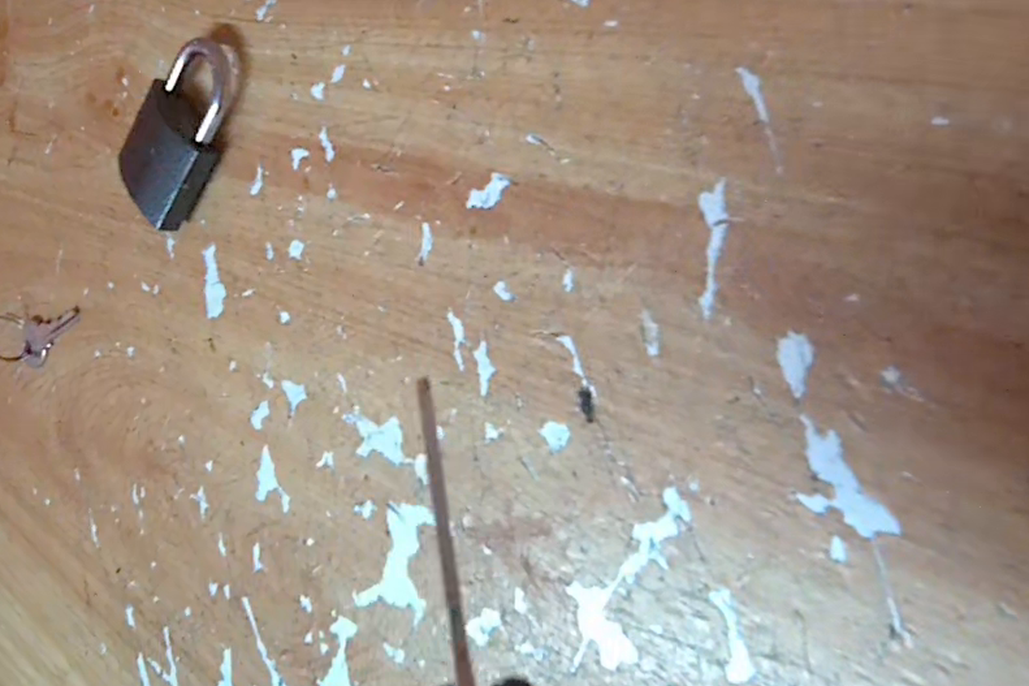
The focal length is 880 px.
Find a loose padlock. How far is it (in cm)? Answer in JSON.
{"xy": [176, 142], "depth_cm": 24.6}
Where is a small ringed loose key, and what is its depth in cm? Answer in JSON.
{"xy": [33, 335], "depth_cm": 32.0}
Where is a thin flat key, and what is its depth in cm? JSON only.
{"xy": [440, 530], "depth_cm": 19.1}
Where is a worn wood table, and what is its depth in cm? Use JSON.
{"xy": [1019, 152], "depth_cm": 13.0}
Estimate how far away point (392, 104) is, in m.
0.21
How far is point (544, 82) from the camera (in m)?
0.18
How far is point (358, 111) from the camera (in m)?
0.22
